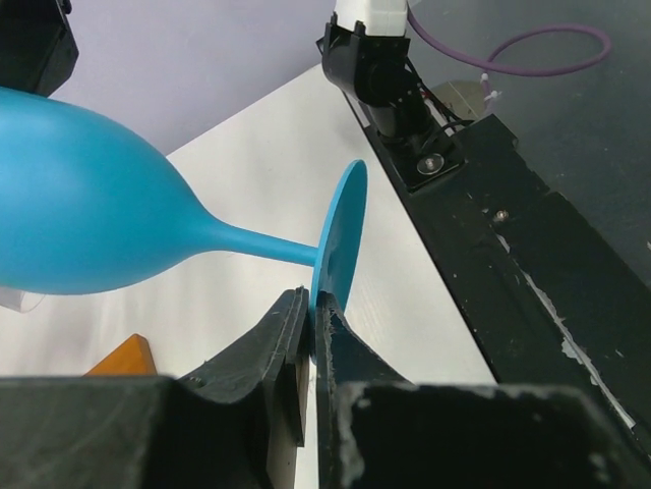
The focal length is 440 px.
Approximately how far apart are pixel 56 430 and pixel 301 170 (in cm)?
58.1

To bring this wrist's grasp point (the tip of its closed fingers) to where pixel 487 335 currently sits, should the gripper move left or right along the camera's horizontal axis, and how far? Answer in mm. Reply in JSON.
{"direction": "right", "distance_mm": 143}

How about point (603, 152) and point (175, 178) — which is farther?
point (603, 152)

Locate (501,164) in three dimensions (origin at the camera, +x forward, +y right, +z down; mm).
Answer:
(462, 185, -84)

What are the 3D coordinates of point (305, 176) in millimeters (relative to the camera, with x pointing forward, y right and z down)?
(591, -26, -90)

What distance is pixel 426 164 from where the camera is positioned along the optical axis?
49.7 cm

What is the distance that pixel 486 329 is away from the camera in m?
0.377

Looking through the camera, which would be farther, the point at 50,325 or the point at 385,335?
the point at 50,325

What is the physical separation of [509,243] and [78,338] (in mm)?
568

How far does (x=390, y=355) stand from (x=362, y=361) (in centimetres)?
33.3

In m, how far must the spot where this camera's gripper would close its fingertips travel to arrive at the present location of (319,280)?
0.016

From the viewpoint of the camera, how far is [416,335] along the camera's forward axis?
40.4 cm

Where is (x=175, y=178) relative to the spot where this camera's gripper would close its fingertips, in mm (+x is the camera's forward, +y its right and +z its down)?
(23, -54, -44)

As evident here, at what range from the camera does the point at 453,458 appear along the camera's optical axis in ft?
0.096

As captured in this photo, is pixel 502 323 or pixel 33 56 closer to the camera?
pixel 33 56

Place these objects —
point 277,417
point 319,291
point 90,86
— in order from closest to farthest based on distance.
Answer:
point 277,417
point 319,291
point 90,86

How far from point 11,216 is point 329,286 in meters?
0.110

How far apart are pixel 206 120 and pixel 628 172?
663 mm

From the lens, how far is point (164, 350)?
52.7cm

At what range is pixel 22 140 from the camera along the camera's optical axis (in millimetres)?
152

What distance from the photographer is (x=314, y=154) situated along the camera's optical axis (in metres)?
0.610

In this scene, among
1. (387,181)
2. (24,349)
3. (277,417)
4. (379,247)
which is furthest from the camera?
(24,349)

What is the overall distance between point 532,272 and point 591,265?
1.81 inches

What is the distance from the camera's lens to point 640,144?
408 mm

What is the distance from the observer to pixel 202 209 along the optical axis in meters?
0.174

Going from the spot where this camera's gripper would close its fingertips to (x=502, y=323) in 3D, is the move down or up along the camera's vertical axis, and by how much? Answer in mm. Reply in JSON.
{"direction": "down", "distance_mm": 49}

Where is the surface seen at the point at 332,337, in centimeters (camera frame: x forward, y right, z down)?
(9.9, 0.1, 2.1)
